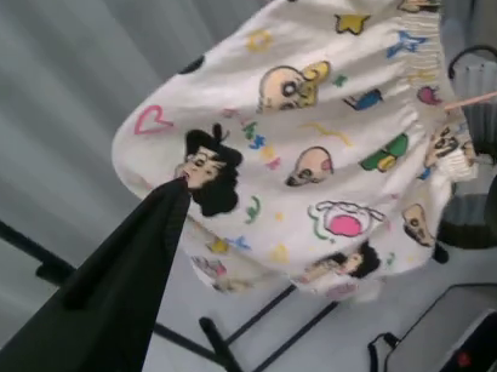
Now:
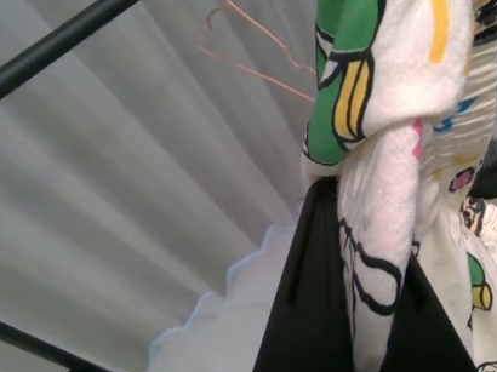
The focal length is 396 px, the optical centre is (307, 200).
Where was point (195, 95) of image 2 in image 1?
[188, 13]
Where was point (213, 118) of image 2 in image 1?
[205, 41]
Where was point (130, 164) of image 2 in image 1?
[113, 77]
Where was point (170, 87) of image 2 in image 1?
[162, 1]
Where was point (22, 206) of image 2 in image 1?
out of view
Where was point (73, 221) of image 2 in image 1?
[50, 127]
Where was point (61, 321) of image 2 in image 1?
[31, 227]
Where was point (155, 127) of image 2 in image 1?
[143, 42]
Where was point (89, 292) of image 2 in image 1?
[61, 202]
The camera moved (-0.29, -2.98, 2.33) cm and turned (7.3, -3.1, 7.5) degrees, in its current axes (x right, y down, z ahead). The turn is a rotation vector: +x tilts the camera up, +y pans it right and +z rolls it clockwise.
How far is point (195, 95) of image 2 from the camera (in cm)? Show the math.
Same point in image 1: (188, 13)
Lens distortion: small
Without the rotation = (188, 13) rotated by (-7.3, 3.1, -7.5) degrees = (197, 88)
Shift in y = 88 − 95 = -7 px, too small to triangulate
Depth by eye ≈ 121.1 cm
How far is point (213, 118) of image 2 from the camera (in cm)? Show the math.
Same point in image 1: (205, 41)
Lens distortion: small
Without the rotation = (205, 41) rotated by (-7.3, 3.1, -7.5) degrees = (215, 111)
Shift in y = 111 − 118 = -7 px, too small to triangulate
Depth by eye ≈ 127.5 cm
